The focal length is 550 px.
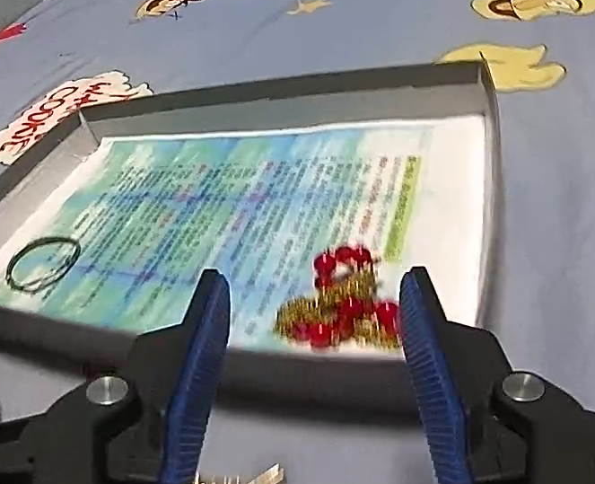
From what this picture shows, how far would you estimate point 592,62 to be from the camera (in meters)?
0.31

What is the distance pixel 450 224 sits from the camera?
0.23 metres

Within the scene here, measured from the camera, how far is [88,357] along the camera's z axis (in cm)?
21.5

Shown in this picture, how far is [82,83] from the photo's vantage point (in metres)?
0.50

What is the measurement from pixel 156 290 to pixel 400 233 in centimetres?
11.5

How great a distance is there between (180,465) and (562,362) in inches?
5.48

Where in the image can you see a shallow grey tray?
(482, 89)

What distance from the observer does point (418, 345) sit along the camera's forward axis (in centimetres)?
10.3

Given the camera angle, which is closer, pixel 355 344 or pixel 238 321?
pixel 355 344

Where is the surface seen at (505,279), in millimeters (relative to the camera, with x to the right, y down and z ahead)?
(80, 16, 204)

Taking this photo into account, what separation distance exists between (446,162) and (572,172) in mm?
64

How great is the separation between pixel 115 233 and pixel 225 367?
0.15 metres

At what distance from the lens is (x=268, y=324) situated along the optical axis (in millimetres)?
221

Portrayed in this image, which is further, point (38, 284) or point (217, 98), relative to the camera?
point (217, 98)

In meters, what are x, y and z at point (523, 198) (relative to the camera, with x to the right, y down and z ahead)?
(0.102, -0.017, 0.234)

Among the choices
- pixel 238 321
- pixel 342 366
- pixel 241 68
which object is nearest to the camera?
pixel 342 366

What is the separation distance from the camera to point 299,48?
1.471ft

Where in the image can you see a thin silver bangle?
(44, 261)

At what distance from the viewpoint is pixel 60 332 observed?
205mm
